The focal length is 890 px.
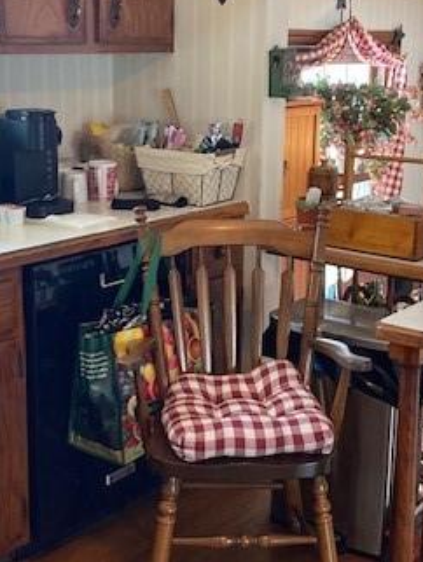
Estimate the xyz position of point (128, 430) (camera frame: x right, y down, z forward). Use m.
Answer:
(-0.23, 0.40, 2.43)

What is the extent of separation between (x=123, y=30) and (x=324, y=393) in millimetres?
1337

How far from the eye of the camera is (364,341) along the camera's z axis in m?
2.45

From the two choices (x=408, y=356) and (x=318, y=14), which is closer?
(x=408, y=356)

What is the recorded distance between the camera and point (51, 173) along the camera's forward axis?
2.70 m

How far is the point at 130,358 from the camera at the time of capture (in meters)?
2.26

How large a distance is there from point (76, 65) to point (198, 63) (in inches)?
17.4

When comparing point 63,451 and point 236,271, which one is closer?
point 63,451

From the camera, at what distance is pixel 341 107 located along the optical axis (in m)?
4.96

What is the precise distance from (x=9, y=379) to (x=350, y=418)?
0.94 meters

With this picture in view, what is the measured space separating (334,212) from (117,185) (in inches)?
29.8

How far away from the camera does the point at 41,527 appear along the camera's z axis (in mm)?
2483

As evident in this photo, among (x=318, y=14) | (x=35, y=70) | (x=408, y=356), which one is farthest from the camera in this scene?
(x=318, y=14)

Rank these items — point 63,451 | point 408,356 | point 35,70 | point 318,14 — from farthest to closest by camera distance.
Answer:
point 318,14 > point 35,70 > point 63,451 > point 408,356

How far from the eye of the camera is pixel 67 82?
122 inches

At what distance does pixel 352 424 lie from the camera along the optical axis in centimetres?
251

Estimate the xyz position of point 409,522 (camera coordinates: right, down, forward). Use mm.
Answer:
(459, 560, 2130)

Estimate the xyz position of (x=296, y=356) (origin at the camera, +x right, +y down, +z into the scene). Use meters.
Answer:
(0.25, 0.22, 2.65)

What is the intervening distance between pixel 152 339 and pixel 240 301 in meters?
0.78

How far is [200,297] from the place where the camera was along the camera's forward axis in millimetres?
2391

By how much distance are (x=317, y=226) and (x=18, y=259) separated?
0.77 meters

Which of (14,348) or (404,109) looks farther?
(404,109)

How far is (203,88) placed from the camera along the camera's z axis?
10.0ft
